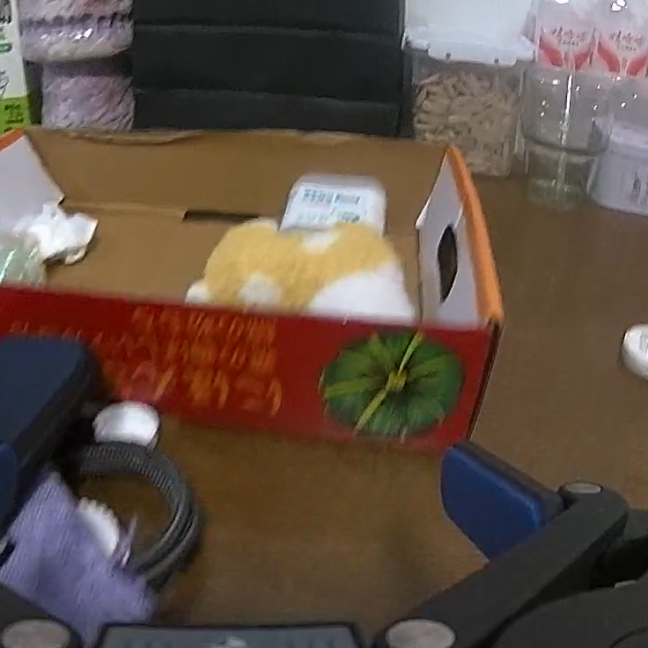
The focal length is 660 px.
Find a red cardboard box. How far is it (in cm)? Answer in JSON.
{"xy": [143, 351], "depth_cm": 27.7}
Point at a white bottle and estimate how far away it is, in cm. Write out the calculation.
Position in the image: (336, 202)
Opposite edges: (286, 200), (386, 205)
Span in the image = √((386 - 286)² + (205 - 200)²) = 100 px
Real span ≈ 6.4 cm
Depth = focal length · real span / span in the image = 660 · 6.4 / 100 = 42.2 cm
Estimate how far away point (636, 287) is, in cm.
39.1
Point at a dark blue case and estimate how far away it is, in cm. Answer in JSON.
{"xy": [2, 408], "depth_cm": 23.1}
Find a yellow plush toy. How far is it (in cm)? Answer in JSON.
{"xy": [310, 268], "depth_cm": 32.2}
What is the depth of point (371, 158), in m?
0.440
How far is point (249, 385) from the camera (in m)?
0.275
